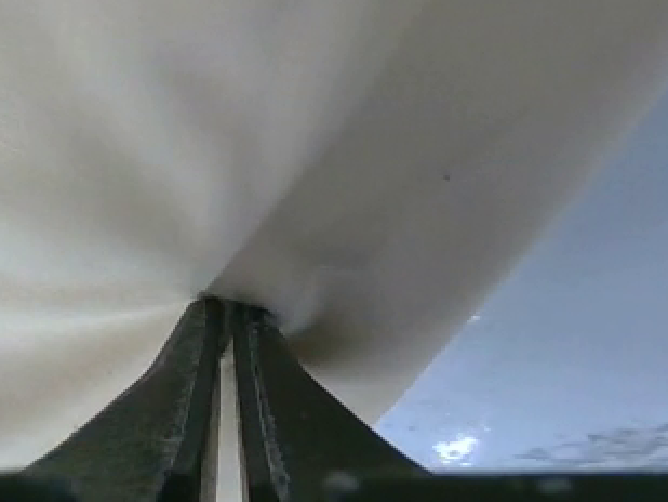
1. Which is the more distant of point (310, 444) and point (388, 57)?
Point (388, 57).
2. Which is the more distant of point (9, 197) and point (638, 20)?
Point (9, 197).
3. Which is the more distant of point (359, 284) and point (117, 427)?
Point (359, 284).
4. Estimate the camera's range to point (223, 9). Answer in millimetres. No need to be exact.
~105mm.
